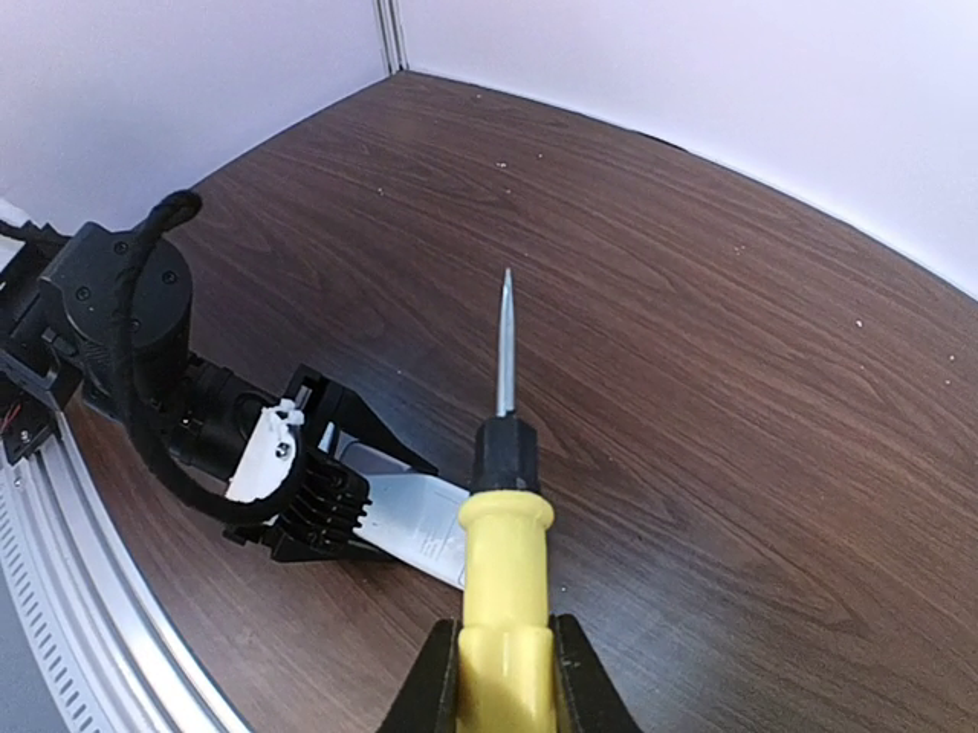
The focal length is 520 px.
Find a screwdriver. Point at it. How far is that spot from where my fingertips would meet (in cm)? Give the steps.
Where the fingertips would meet: at (504, 640), depth ≈ 9.2 cm
Screwdriver: at (508, 637), depth ≈ 7.6 cm
Forward = object depth − fingertip depth = 7.6 − 9.2 = -1.6 cm
Right of the fingertips ≈ 0.0 cm
Down from the fingertips ≈ -1.0 cm
Straight-line distance = √(forward² + right² + down²) = √((-1.6)² + 0.0² + (-1.0)²) = 1.9 cm
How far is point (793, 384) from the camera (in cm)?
36.2
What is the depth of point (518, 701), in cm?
6.8
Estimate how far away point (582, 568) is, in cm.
29.2
